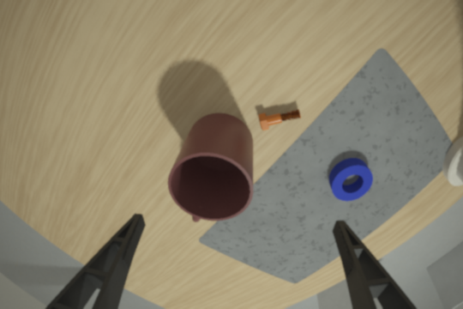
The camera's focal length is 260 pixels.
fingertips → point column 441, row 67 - 0.333m.
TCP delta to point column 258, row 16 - Right 0.016m, then up 0.088m, then forward 0.202m.
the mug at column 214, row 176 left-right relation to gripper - Left.
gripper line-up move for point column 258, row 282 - Right 0.036m, then down 0.394m.
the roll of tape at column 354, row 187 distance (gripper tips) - 0.278m.
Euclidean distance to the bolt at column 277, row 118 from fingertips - 0.192m.
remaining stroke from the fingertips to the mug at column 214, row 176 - 0.184m.
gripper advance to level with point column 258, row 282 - 0.200m.
